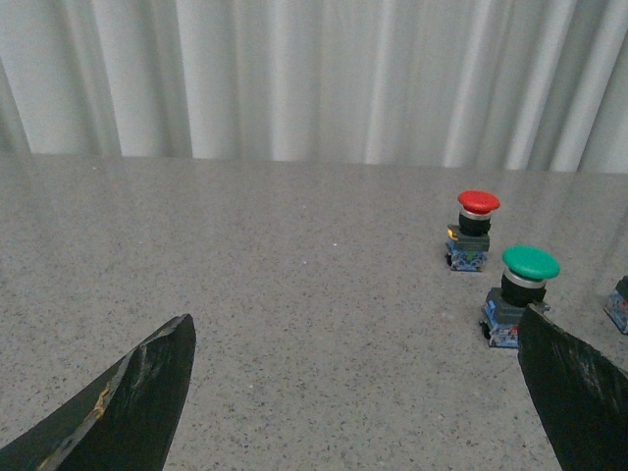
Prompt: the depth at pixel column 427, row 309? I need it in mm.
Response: 345mm.

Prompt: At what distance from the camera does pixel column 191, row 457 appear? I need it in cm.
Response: 22cm.

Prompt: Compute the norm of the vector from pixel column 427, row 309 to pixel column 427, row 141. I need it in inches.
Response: 17in.

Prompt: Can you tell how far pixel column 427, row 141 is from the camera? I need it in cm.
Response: 69cm.

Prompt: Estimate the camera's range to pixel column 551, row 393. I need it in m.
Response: 0.09m.

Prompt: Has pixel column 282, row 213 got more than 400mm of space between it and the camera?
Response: Yes.

